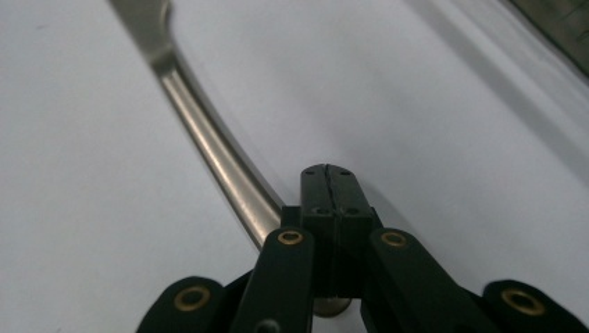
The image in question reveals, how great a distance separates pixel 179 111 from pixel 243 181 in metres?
0.04

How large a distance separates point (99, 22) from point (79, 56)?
0.66 inches

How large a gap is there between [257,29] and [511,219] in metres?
0.12

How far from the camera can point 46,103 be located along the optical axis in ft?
0.40

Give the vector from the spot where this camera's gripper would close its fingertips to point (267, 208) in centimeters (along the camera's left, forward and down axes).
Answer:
(1.9, -0.1, 0.7)

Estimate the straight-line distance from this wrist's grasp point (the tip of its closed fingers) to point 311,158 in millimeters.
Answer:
12

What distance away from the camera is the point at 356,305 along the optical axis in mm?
88

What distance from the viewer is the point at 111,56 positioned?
12.5cm

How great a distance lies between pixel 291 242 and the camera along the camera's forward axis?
0.07 metres

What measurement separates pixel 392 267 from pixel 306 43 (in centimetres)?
9.6

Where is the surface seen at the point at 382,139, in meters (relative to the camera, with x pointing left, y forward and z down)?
(-0.034, 0.115, -0.011)

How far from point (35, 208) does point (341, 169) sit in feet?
0.38

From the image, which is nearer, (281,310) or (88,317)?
(281,310)

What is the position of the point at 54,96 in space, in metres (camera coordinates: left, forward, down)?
(0.098, 0.122, -0.029)

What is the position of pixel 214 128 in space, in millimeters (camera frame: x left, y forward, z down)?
(31, 117, -15)

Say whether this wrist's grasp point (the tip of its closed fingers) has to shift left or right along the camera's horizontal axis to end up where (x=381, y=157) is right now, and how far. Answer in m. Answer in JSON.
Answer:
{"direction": "right", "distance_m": 0.024}

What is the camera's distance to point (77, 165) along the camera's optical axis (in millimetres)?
117

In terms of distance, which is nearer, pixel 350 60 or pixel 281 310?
pixel 281 310

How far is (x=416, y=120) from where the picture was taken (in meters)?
0.12

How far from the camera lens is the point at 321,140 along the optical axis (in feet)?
0.38

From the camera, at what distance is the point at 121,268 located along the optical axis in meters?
0.11

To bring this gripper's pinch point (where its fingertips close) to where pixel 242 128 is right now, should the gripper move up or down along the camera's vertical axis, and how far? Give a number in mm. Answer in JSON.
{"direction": "up", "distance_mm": 23}

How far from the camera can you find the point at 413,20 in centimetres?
12.4

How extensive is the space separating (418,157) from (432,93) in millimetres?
27

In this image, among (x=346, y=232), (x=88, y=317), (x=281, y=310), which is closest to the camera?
(x=281, y=310)

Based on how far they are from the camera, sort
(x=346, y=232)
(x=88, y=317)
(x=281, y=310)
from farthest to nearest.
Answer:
(x=88, y=317), (x=346, y=232), (x=281, y=310)

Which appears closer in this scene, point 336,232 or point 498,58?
point 336,232
